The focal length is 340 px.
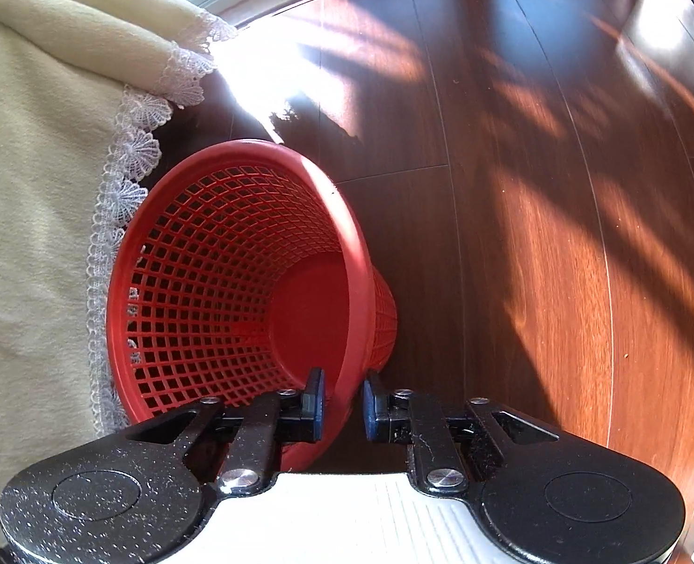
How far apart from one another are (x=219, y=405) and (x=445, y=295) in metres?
0.267

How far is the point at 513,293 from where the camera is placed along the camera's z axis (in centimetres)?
29.5

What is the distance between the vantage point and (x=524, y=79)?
0.306 m

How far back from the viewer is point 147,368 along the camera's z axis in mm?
201

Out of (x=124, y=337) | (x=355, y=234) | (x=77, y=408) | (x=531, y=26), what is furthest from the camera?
(x=531, y=26)

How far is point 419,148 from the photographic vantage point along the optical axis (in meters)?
0.343

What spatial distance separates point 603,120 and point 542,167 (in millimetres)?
106

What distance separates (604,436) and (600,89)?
14.56 inches

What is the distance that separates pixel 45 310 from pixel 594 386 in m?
0.510

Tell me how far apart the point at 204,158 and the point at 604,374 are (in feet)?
1.190

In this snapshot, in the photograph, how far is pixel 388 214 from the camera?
0.348 m

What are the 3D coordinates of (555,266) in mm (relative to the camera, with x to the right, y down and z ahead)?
(194, -15, 282)

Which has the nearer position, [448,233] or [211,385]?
[211,385]

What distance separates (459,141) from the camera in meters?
0.328

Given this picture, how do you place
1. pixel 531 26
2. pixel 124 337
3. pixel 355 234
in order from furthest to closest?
1. pixel 531 26
2. pixel 124 337
3. pixel 355 234

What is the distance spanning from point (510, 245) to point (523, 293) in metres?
0.047

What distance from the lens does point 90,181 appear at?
0.261m

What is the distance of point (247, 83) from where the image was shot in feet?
1.465

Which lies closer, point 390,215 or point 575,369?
point 575,369

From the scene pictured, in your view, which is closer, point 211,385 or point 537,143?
point 211,385

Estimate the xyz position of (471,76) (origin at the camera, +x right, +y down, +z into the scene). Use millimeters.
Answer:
(142, -235, 329)

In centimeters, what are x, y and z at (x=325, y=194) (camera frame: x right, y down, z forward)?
(-0.9, -3.7, 14.3)

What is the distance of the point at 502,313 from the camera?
297 millimetres
